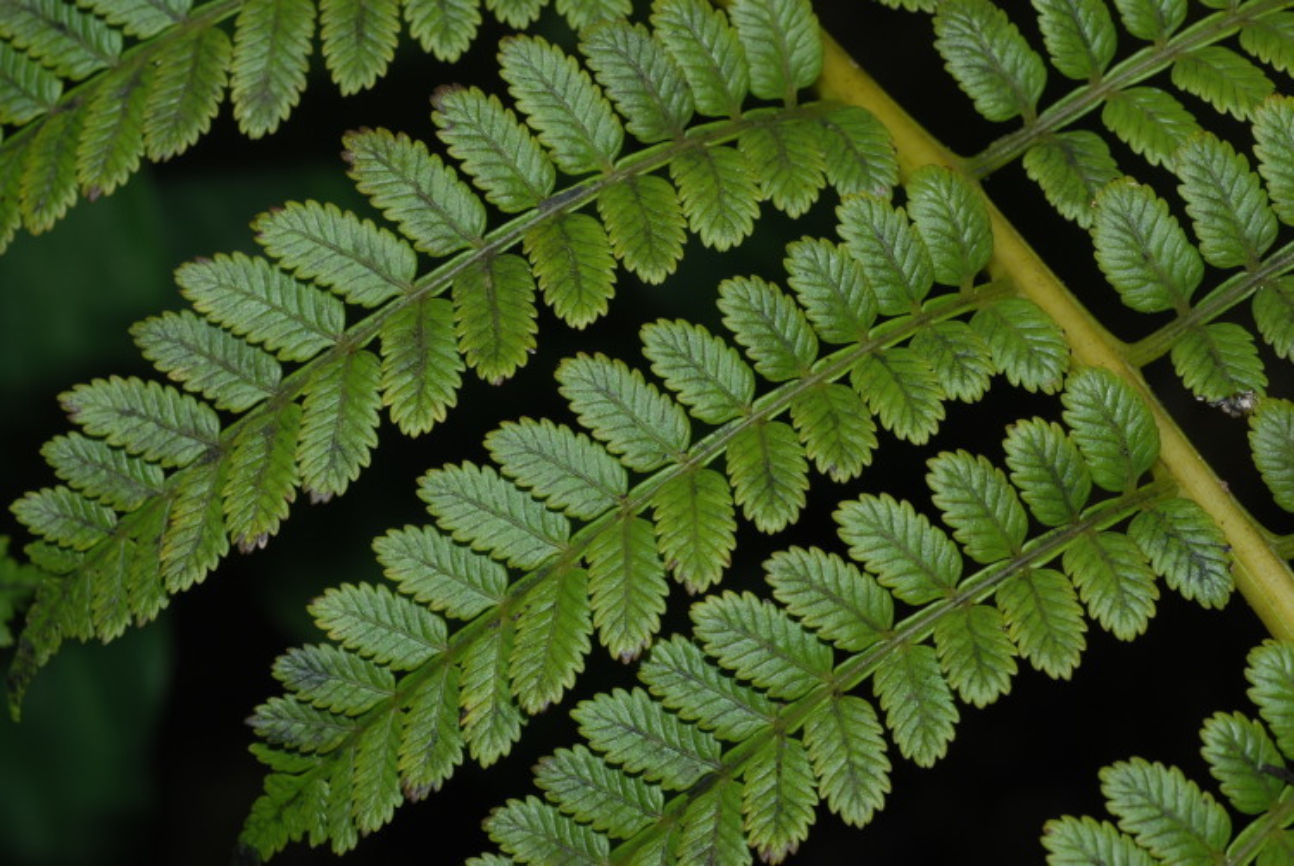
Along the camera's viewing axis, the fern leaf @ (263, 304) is 31.3 cm out.
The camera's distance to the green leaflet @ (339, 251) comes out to 31.5 cm.
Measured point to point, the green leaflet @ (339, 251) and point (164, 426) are 4.2 cm apart.
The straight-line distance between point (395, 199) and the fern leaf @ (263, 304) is 2.9 cm.
